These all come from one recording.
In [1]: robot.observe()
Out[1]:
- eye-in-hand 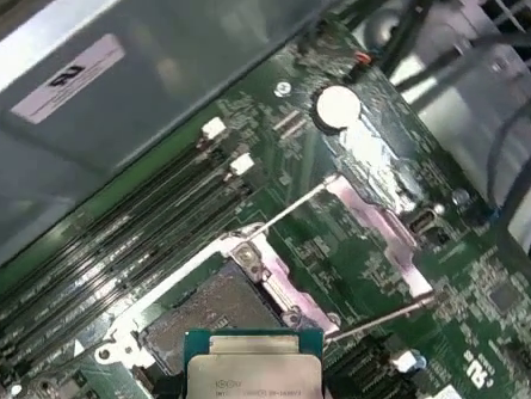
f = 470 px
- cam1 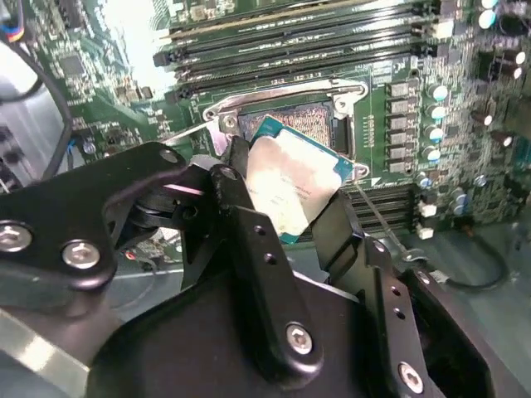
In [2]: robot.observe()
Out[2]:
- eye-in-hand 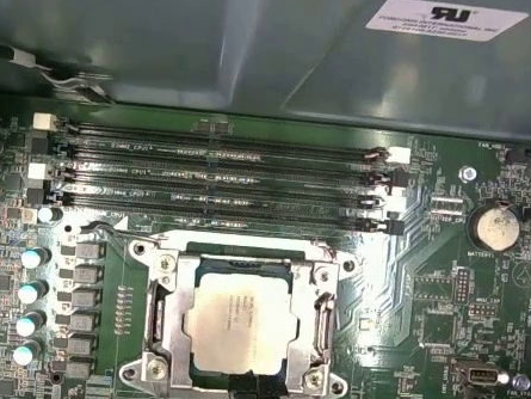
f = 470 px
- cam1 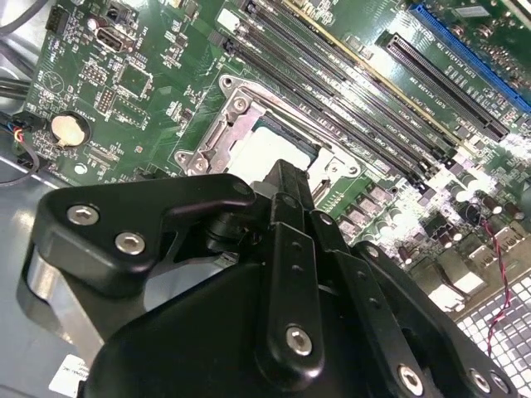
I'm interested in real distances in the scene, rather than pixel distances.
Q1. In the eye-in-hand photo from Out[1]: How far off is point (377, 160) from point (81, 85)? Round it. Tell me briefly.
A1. The straight-line distance between point (81, 85) and point (377, 160) is 15cm.

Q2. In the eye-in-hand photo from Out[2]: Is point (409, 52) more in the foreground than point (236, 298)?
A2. Yes

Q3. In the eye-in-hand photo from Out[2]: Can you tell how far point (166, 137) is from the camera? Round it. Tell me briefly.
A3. Point (166, 137) lies at roughly 21cm from the camera.

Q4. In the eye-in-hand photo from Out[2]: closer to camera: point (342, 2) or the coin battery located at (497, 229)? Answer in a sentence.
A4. Looking at point (342, 2) and the coin battery located at (497, 229), what sits nearer the lens is point (342, 2).

